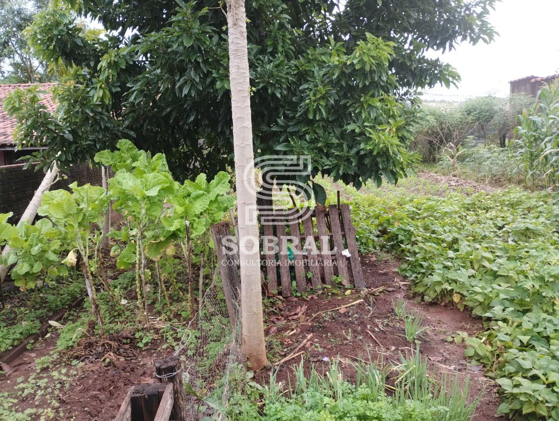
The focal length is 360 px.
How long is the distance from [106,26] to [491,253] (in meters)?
5.42

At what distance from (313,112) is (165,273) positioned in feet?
8.63

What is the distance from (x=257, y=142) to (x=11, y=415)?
3012mm

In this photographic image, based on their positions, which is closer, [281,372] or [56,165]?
[281,372]

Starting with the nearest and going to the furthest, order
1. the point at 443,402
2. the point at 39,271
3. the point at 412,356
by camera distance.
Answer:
the point at 443,402 → the point at 412,356 → the point at 39,271

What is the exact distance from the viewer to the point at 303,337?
3.31 m

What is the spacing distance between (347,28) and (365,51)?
51.6 inches

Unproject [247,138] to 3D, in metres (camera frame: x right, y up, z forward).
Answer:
(-0.23, 0.52, 2.59)

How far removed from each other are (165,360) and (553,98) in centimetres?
985

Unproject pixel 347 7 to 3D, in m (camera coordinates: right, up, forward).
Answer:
(0.83, 2.47, 4.38)

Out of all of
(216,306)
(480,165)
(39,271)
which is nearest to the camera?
(216,306)

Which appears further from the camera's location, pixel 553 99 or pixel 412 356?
pixel 553 99

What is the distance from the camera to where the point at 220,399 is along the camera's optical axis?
2.29 m

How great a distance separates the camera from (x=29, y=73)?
1767 cm

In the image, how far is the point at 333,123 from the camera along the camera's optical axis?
3896mm

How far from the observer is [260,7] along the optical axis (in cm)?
362

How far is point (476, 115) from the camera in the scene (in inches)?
533

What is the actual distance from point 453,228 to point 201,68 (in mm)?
3987

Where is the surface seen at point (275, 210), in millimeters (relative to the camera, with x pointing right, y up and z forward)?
(-53, 3, 4703)

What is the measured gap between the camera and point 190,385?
2189mm

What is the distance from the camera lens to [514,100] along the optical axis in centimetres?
1298

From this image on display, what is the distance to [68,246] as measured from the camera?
368 cm

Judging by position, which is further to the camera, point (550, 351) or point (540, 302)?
point (540, 302)
